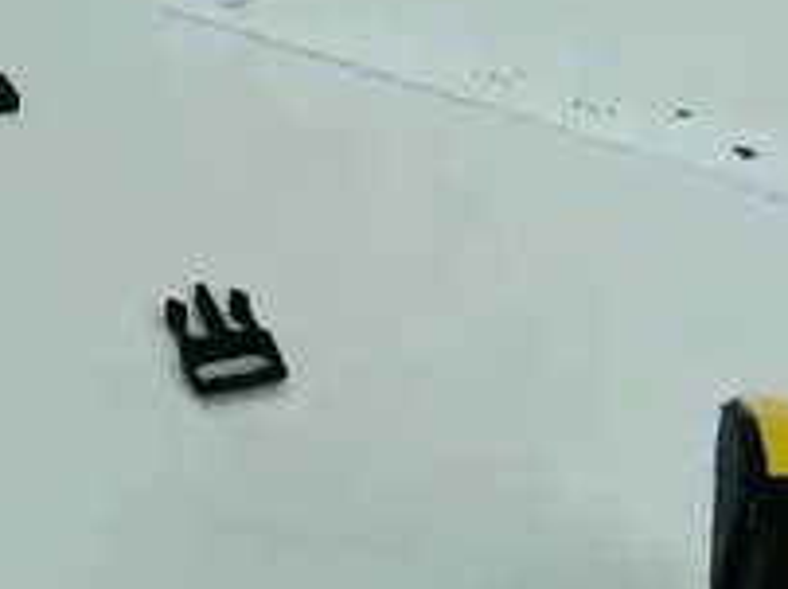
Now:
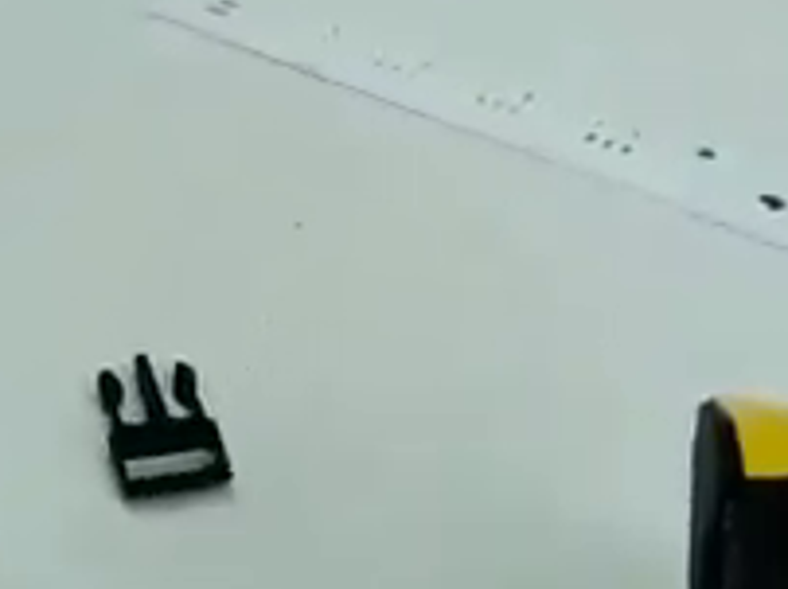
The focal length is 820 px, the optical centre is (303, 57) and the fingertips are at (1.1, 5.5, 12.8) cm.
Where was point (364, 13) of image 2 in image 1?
[365, 8]
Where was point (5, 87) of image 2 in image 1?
[40, 80]
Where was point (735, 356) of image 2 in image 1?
[731, 324]
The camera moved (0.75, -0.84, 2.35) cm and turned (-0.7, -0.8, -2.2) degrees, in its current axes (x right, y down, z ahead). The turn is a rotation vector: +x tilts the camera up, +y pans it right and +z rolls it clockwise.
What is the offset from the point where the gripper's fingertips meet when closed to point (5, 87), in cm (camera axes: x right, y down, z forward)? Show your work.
Same point in image 1: (40, 80)
Lens distortion: small
Corrected for the turn = (40, 80) rotated by (0.7, 0.8, 2.2) degrees = (52, 60)
Shift in x = 52 - 5 = 47 px
Pixels from centre = 52 - 303 = -251 px
Depth = (focal length * move right - pixels from centre * move ahead) / shift = (820 * 0.75 - (-251) * 2.35) / 47 = (615 - (-589.85)) / 47 = 1204.85 / 47 = 25.6 cm
Right of the camera ~ -9.7 cm
Down from the camera ~ 1.0 cm
From the fingertips = (right, down, depth) - fingertips = (-9.7, 1.0, 25.6) - (1.1, 5.5, 12.8) = (-10.8, -4.5, 12.8) cm
If I closed now, would that point be between the fingertips? no
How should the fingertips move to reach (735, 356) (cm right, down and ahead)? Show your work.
Same point in image 1: (731, 324)
Lens distortion: too large to triangulate
Depth by eye ~ 16.5 cm
Right of the camera ~ 10.2 cm
Down from the camera ~ 7.1 cm
From the fingertips = (right, down, depth) - fingertips = (10.2, 7.1, 16.5) - (1.1, 5.5, 12.8) = (9.1, 1.6, 3.7) cm
If I closed now, would that point be between the fingertips? no
